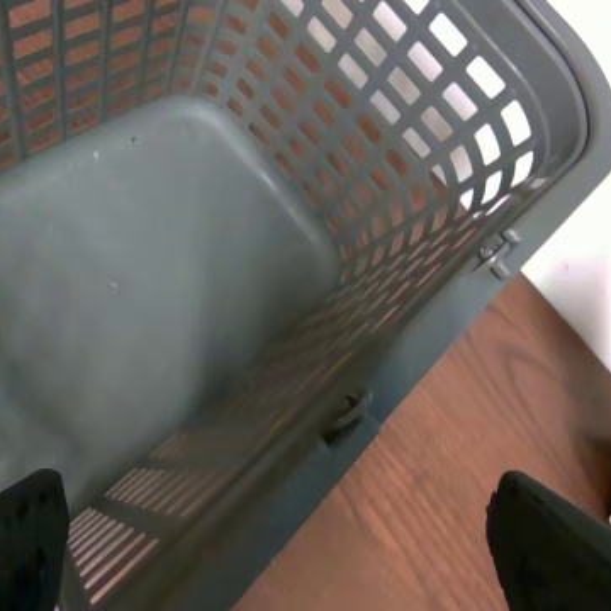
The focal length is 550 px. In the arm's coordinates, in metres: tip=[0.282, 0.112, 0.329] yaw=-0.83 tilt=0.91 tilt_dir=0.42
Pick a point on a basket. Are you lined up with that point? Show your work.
Basket: pixel (131, 228)
Going straight down, the gripper lands at: (131, 517)
Offset right in the image ≈ 0.002 m
Offset up in the image ≈ 0.223 m
Image right, in the arm's axes = (cos(yaw), sin(yaw)) = (cos(-0.83), sin(-0.83)) = (0.675, -0.738)
Image up, in the arm's axes = (-sin(yaw), cos(yaw)) = (0.738, 0.675)
Move = offset right × image right + offset up × image up = 0.002 × (0.675, -0.738) + 0.223 × (0.738, 0.675) = (0.166, 0.149) m
New position = tip + move = (0.282, 0.112) + (0.166, 0.149) = (0.448, 0.261) m
Length of the move = √(0.166² + 0.149²) = 0.223 m
Lined up (within 0.02 m)? 0.223 ≥ 0.02, so no
